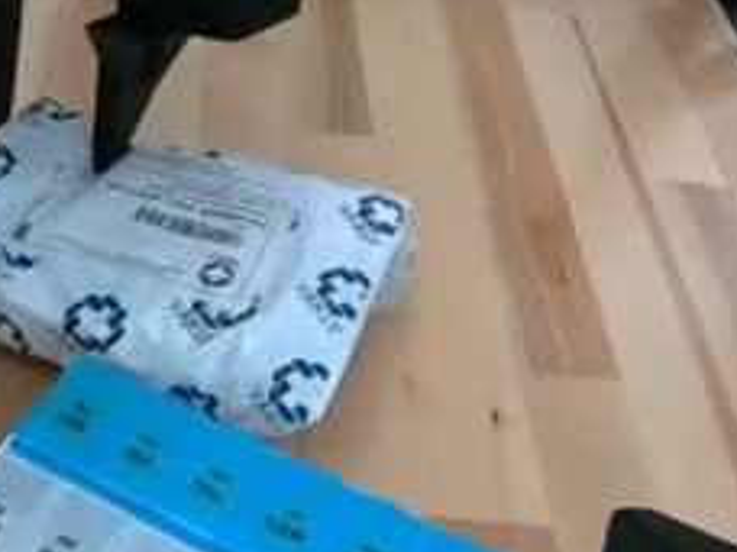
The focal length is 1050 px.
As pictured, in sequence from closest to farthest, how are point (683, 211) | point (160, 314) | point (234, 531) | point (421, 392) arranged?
1. point (234, 531)
2. point (160, 314)
3. point (421, 392)
4. point (683, 211)

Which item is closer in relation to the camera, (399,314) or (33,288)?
(33,288)

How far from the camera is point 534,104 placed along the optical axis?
1.948 ft

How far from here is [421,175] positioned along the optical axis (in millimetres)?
527

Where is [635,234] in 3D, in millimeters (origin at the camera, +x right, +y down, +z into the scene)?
(123, -18, 524)

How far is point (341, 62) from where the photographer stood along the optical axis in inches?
23.29

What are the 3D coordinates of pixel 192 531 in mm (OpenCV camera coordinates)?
(-54, 78, 311)

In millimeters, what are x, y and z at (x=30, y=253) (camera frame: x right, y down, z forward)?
(-127, -9, 382)

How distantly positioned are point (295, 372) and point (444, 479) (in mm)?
70

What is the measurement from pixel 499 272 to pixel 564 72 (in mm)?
188

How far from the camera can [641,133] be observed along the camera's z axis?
590 mm

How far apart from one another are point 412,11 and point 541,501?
352 mm

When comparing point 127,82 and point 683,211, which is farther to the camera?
point 683,211

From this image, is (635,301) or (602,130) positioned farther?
(602,130)

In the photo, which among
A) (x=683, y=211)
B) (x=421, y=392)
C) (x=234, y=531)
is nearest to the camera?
(x=234, y=531)

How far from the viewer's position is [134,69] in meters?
0.401

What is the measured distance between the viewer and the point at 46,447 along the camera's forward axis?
0.322 m

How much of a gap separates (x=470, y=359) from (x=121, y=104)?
17.3 centimetres

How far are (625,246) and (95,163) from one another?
0.817 ft

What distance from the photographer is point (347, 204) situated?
0.420 meters

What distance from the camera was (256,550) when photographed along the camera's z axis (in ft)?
1.019

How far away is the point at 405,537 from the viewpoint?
326mm

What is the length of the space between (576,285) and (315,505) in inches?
8.02
